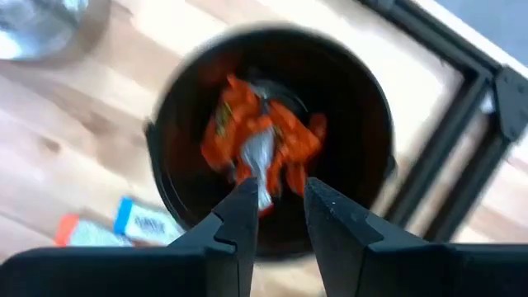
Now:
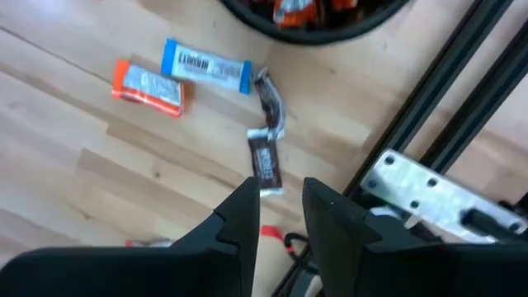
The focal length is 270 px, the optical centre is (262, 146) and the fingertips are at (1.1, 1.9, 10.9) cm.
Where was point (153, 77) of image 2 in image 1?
[102, 234]
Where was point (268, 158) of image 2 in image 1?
out of view
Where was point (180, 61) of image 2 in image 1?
[135, 220]
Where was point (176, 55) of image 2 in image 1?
[131, 213]
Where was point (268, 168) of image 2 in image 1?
out of view
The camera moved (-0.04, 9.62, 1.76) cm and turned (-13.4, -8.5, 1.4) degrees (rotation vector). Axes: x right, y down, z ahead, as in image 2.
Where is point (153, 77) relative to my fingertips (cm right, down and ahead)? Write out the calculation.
In image 1: (102, 234)
Lens distortion: small
Corrected for the turn = (102, 234) rotated by (13.4, 8.5, -1.4) degrees = (159, 167)
Disparity in y = 167 - 77 = 90 px
Pixels from centre = 167 - 146 = 21 px
Depth = (focal length * move down - pixels from centre * move ahead) / disparity = (270 * 9.62 - 21 * 1.76) / 90 = (2597.4 - 36.96) / 90 = 2560.44 / 90 = 28.4 cm
Right of the camera ~ -11.6 cm
Down from the camera ~ -7.4 cm
From the fingertips = (right, down, depth) - fingertips = (-11.6, -7.4, 28.4) - (1.1, 1.9, 10.9) = (-12.7, -9.3, 17.5) cm
Between the fingers? no
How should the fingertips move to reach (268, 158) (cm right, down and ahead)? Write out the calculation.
In image 1: out of view, so can't triangulate
Estimated depth ~ 29.8 cm
Right of the camera = (x - centre x) * depth / focal length = (268 - 262) * 29.8 / 270 = 0.7 cm
Down from the camera = (y - centre y) * depth / focal length = (158 - 146) * 29.8 / 270 = 1.3 cm
From the fingertips = (right, down, depth) - fingertips = (0.7, 1.3, 29.8) - (1.1, 1.9, 10.9) = (-0.4, -0.6, 18.9) cm
Between the fingers? no
